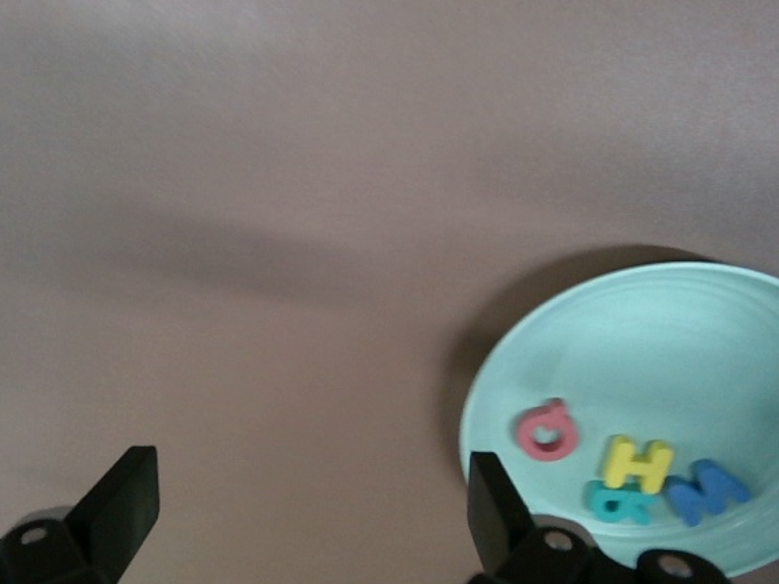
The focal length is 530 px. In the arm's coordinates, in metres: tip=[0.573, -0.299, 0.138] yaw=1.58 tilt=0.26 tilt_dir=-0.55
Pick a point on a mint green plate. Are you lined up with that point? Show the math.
Mint green plate: pixel (657, 353)
Spot straight below the gripper: (364, 312)
Offset right in the image ≈ 0.158 m
Offset up in the image ≈ -0.018 m
Image right, in the arm's axes = (cos(yaw), sin(yaw)) = (cos(1.58), sin(1.58)) = (-0.009, 1.000)
Image up, in the arm's axes = (-sin(yaw), cos(yaw)) = (-1.000, -0.009)
Move = offset right * image right + offset up * image up = 0.158 * (-0.009, 1.000) + (-0.018) * (-1.000, -0.009) = (0.017, 0.158) m
Target = tip + move = (0.573, -0.299) + (0.017, 0.158) = (0.590, -0.141) m
Distance to move = sqrt(0.017^2 + 0.158^2) = 0.159 m
Lined up (within 0.02 m)? 0.159 >= 0.02, so no
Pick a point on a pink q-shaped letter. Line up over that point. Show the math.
Pink q-shaped letter: pixel (550, 415)
Spot straight below the gripper: (364, 312)
Offset right in the image ≈ 0.104 m
Offset up in the image ≈ -0.055 m
Image right, in the arm's axes = (cos(yaw), sin(yaw)) = (cos(1.58), sin(1.58)) = (-0.009, 1.000)
Image up, in the arm's axes = (-sin(yaw), cos(yaw)) = (-1.000, -0.009)
Move = offset right * image right + offset up * image up = 0.104 * (-0.009, 1.000) + (-0.055) * (-1.000, -0.009) = (0.054, 0.104) m
Target = tip + move = (0.573, -0.299) + (0.054, 0.104) = (0.627, -0.195) m
Distance to move = sqrt(0.054^2 + 0.104^2) = 0.117 m
Lined up already (within 0.02 m)? 0.117 >= 0.02, so no
